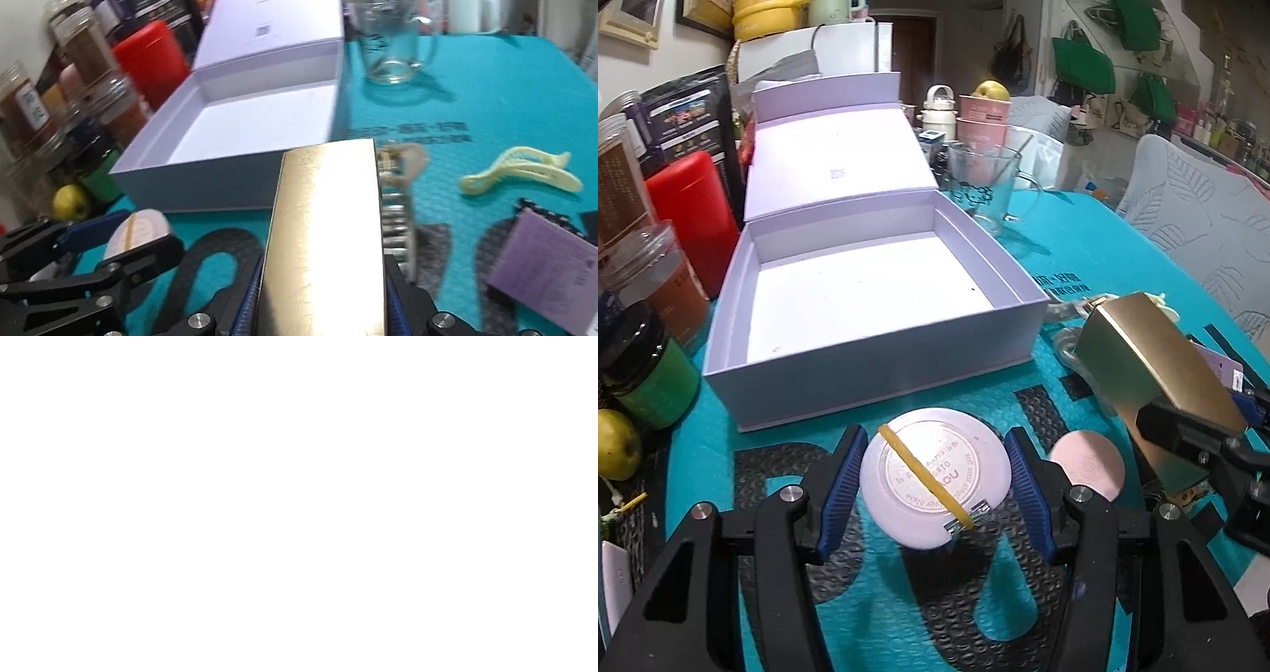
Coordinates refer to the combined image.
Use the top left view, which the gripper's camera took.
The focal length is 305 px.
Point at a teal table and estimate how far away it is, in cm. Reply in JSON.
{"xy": [501, 101], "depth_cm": 28.9}
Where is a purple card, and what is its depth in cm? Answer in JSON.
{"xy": [561, 279], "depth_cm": 12.6}
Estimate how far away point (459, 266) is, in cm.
17.7
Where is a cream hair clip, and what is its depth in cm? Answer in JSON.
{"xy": [521, 174], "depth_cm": 20.6}
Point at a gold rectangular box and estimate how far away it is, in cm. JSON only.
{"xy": [328, 254], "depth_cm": 10.7}
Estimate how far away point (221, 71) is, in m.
0.39
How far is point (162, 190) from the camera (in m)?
0.25
